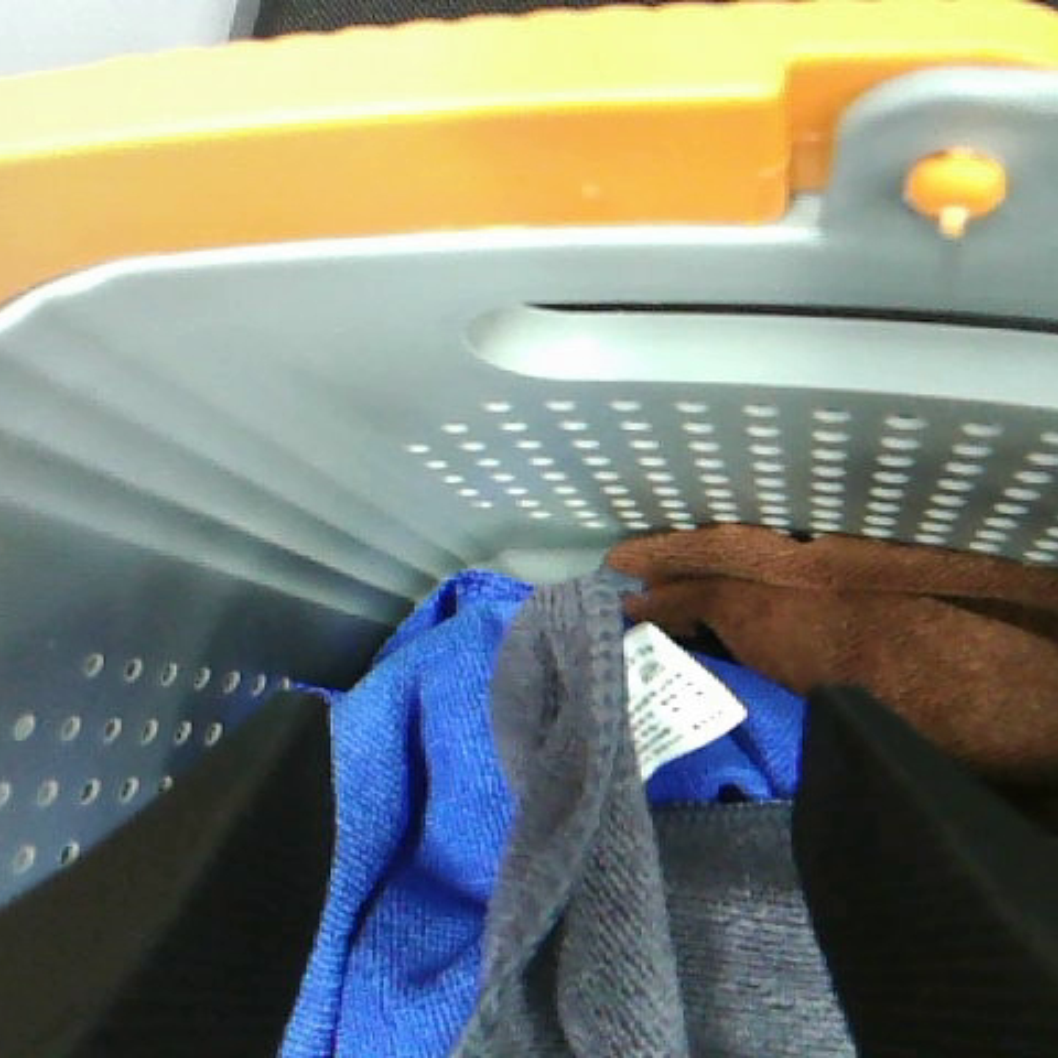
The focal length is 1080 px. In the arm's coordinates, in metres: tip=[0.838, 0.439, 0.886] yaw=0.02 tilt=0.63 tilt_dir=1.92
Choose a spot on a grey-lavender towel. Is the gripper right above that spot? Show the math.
Grey-lavender towel: at (587, 929)
Spot straight below the gripper: (597, 760)
Error right in the picture ≈ -0.002 m
Error up in the picture ≈ -0.022 m
Picture right, in the arm's axes = (cos(yaw), sin(yaw)) = (cos(0.02), sin(0.02)) = (1.000, 0.020)
Picture up, in the arm's axes = (-sin(yaw), cos(yaw)) = (-0.020, 1.000)
Move = error right × picture right + error up × picture up = -0.002 × (1.000, 0.020) + (-0.022) × (-0.020, 1.000) = (-0.002, -0.022) m
Goal = tip + move = (0.838, 0.439) + (-0.002, -0.022) = (0.836, 0.417) m
Distance to move = √((-0.002)² + (-0.022)²) = 0.022 m
Lined up (within 0.02 m)? 0.022 ≥ 0.02, so no
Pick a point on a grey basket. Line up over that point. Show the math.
Grey basket: at (192, 441)
Spot straight below the gripper: (597, 760)
Error right in the picture ≈ -0.061 m
Error up in the picture ≈ 0.046 m
Picture right, in the arm's axes = (cos(yaw), sin(yaw)) = (cos(0.02), sin(0.02)) = (1.000, 0.020)
Picture up, in the arm's axes = (-sin(yaw), cos(yaw)) = (-0.020, 1.000)
Move = error right × picture right + error up × picture up = -0.061 × (1.000, 0.020) + 0.046 × (-0.020, 1.000) = (-0.062, 0.045) m
Goal = tip + move = (0.838, 0.439) + (-0.062, 0.045) = (0.776, 0.484) m
Distance to move = √((-0.062)² + 0.045²) = 0.077 m
Lined up to begin with (within 0.02 m)? 0.077 ≥ 0.02, so no
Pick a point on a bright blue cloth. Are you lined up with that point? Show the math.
Bright blue cloth: at (413, 818)
Spot straight below the gripper: (597, 760)
Error right in the picture ≈ -0.038 m
Error up in the picture ≈ -0.011 m
Picture right, in the arm's axes = (cos(yaw), sin(yaw)) = (cos(0.02), sin(0.02)) = (1.000, 0.020)
Picture up, in the arm's axes = (-sin(yaw), cos(yaw)) = (-0.020, 1.000)
Move = error right × picture right + error up × picture up = -0.038 × (1.000, 0.020) + (-0.011) × (-0.020, 1.000) = (-0.038, -0.012) m
Goal = tip + move = (0.838, 0.439) + (-0.038, -0.012) = (0.800, 0.427) m
Distance to move = √((-0.038)² + (-0.012)²) = 0.040 m
Lined up (within 0.02 m)? 0.040 ≥ 0.02, so no
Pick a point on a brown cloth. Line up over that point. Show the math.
Brown cloth: at (962, 664)
Spot straight below the gripper: (597, 760)
Error right in the picture ≈ 0.057 m
Error up in the picture ≈ 0.017 m
Picture right, in the arm's axes = (cos(yaw), sin(yaw)) = (cos(0.02), sin(0.02)) = (1.000, 0.020)
Picture up, in the arm's axes = (-sin(yaw), cos(yaw)) = (-0.020, 1.000)
Move = error right × picture right + error up × picture up = 0.057 × (1.000, 0.020) + 0.017 × (-0.020, 1.000) = (0.057, 0.018) m
Goal = tip + move = (0.838, 0.439) + (0.057, 0.018) = (0.895, 0.457) m
Distance to move = √(0.057² + 0.018²) = 0.060 m
Lined up to begin with (within 0.02 m)? 0.060 ≥ 0.02, so no
